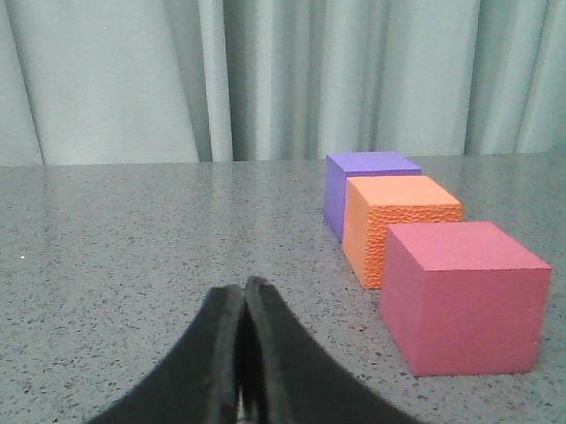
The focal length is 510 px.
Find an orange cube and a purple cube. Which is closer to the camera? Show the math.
Orange cube: pixel (379, 201), depth ≈ 32.7 cm
Purple cube: pixel (345, 164), depth ≈ 41.5 cm
Depths: 32.7 < 41.5
Closer to the camera: orange cube
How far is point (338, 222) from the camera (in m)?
0.42
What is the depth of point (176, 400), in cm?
6.7
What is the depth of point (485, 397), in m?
0.24
